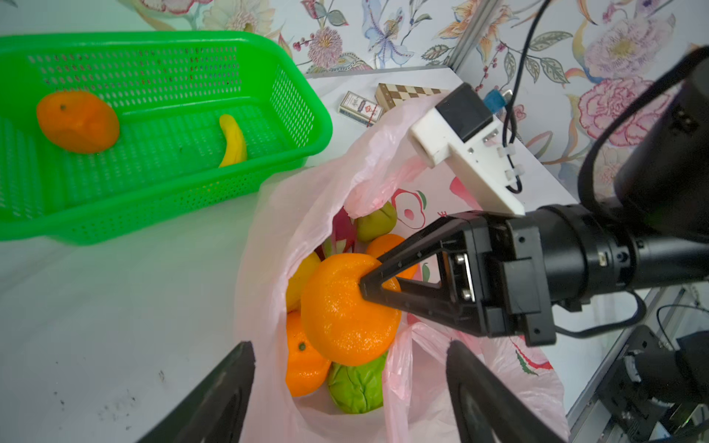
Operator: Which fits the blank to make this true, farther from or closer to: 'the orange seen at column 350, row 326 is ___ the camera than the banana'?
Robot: closer to
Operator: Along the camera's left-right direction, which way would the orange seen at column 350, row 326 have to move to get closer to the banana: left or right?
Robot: left
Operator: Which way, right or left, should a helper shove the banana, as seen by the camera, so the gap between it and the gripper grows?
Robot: left
